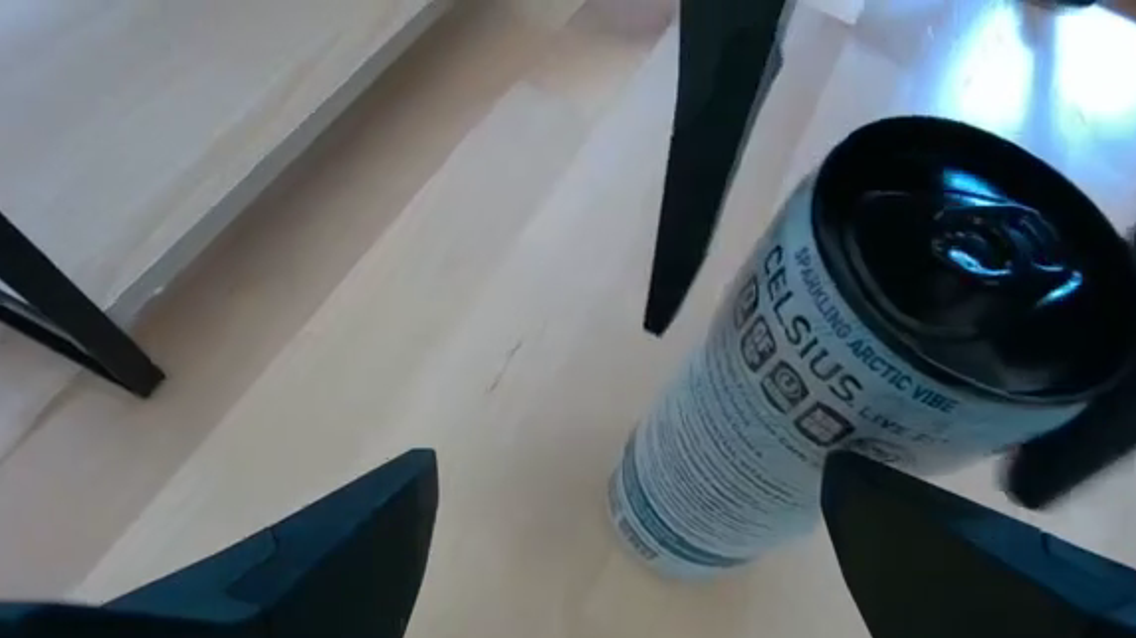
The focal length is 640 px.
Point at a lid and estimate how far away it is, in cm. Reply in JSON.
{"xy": [980, 258], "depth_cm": 9.8}
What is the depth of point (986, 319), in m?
0.094
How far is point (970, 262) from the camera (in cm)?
9.7
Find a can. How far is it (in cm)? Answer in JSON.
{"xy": [926, 327], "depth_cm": 9.2}
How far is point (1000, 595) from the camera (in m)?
0.068
